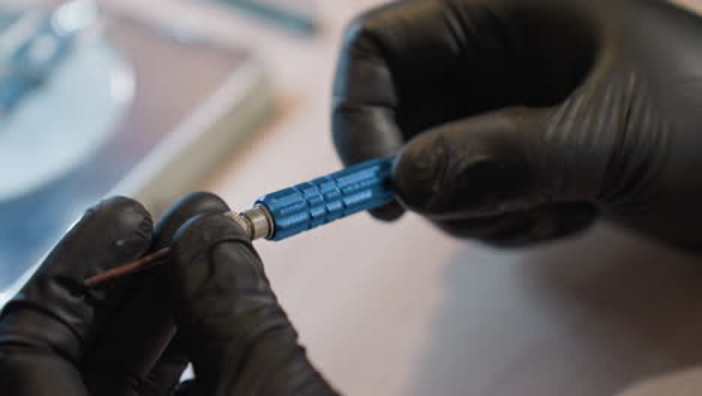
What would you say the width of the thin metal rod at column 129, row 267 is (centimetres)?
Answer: About 0.2 centimetres.
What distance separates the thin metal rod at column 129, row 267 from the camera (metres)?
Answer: About 0.175 metres.
